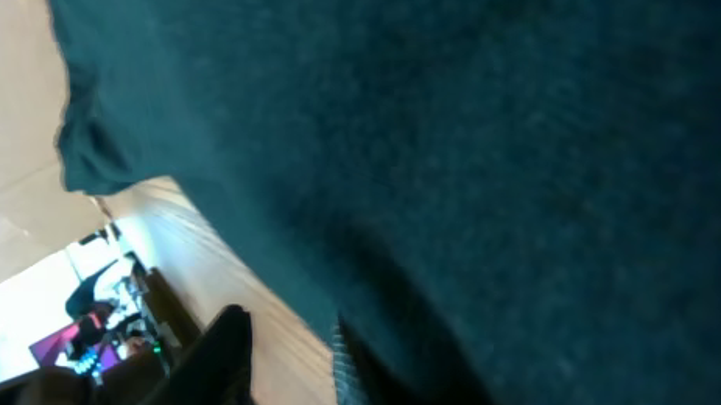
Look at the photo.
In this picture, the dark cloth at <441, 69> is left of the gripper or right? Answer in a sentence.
Relative to my fingers, the dark cloth at <441, 69> is on my right.
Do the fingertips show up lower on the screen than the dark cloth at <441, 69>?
Yes.
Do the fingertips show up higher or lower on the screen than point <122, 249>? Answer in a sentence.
The fingertips are lower in the picture.
